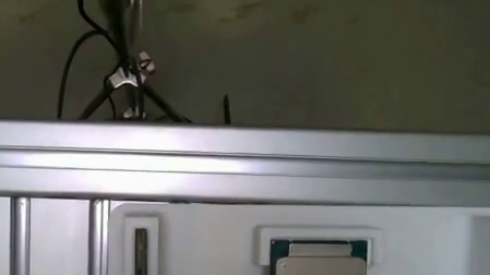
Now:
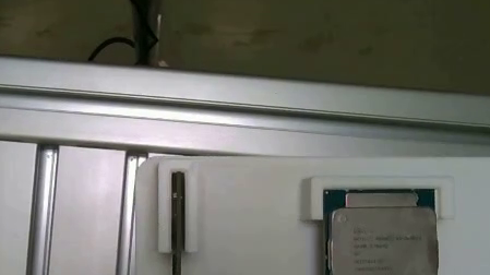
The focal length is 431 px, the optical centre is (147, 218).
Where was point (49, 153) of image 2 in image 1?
[23, 200]
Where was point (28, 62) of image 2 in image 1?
out of view
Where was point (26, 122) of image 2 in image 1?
[0, 178]
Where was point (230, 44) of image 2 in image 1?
[215, 21]
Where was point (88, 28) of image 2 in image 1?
[71, 12]
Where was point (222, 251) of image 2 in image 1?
out of view
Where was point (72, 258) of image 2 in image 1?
out of view
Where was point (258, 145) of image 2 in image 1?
[209, 189]
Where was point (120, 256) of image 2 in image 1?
out of view
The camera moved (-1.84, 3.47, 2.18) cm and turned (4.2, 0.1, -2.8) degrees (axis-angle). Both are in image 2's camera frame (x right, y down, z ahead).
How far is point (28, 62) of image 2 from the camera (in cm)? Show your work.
Same point in image 1: out of view, so can't triangulate
Estimated depth ≈ 19.0 cm
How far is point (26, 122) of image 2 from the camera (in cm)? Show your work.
Same point in image 1: (0, 178)
Lens distortion: small
Without the rotation = (0, 178) rotated by (-4.2, -0.1, 2.8) degrees = (1, 203)
Disparity in y = 203 − 122 = 81 px
Pixels from centre = 203 − 218 = -15 px
Depth = (focal length × move down − pixels from centre × move ahead) ÷ disparity = (431 × 3.47 − (-15) × 2.18) ÷ 81 = (1495.57 − (-32.7)) ÷ 81 = 1528.27 ÷ 81 = 18.9 cm
